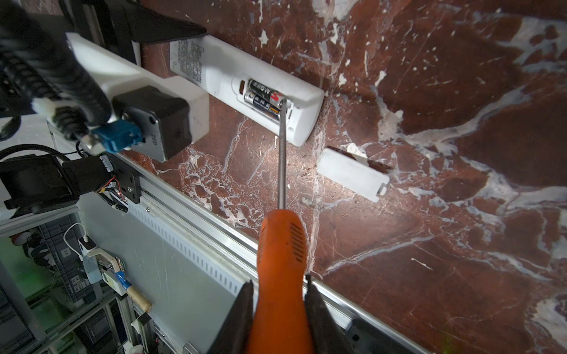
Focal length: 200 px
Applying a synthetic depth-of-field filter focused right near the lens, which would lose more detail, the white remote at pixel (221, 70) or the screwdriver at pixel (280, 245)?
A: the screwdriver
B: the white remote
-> B
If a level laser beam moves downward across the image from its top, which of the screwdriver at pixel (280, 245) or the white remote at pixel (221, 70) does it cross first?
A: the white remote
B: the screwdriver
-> A
